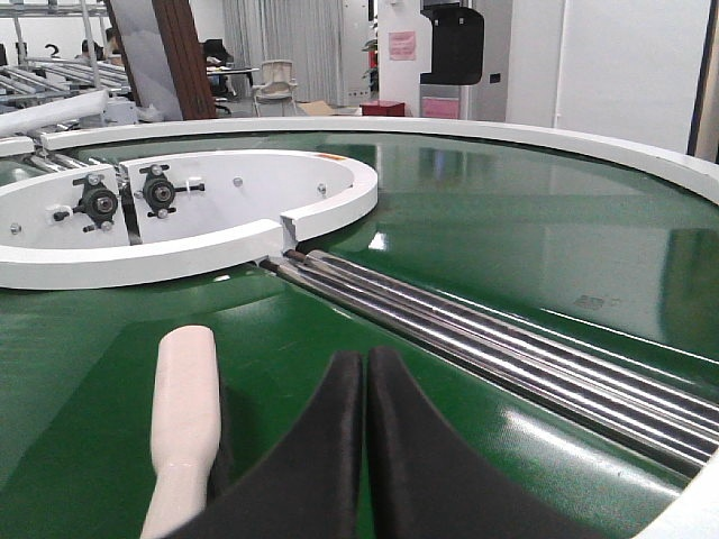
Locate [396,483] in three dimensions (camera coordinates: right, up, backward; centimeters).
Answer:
(0.5, -3.0, -7.3)

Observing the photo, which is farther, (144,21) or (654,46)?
(654,46)

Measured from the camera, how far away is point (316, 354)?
0.475 m

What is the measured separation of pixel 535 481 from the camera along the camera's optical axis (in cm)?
33.5

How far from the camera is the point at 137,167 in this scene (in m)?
1.077

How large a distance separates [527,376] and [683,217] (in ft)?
1.575

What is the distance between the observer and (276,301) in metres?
0.572

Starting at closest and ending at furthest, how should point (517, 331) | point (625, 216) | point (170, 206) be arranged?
point (517, 331), point (625, 216), point (170, 206)

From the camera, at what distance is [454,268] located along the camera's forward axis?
0.641 meters

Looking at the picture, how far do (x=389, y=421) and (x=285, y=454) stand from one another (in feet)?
0.058

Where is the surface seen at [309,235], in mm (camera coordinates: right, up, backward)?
(-67, 21, -718)

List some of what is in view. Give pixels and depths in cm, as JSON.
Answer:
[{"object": "broom", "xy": [184, 420], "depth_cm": 30.4}]

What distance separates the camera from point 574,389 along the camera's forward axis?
419mm

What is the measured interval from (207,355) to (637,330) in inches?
14.45

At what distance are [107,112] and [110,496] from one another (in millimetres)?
1826

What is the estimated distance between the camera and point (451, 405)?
402 mm

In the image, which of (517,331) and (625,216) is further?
(625,216)

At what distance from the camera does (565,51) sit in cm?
334.2
